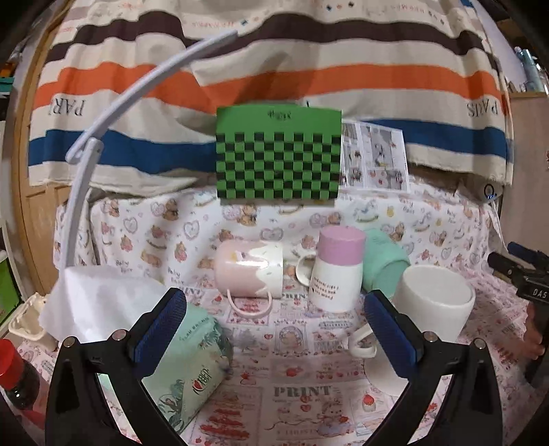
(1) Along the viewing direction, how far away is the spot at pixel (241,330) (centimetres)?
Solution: I'd say 23.5 centimetres.
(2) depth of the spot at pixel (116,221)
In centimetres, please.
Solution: Approximately 31.7 centimetres.
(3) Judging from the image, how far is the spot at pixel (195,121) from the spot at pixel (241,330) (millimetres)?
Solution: Best guess: 335 millimetres.
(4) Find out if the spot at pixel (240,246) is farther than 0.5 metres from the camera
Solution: No
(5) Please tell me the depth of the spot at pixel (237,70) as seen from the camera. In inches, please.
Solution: About 10.9 inches from the camera.
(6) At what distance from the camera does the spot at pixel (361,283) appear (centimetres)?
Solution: Maybe 27.4 centimetres.
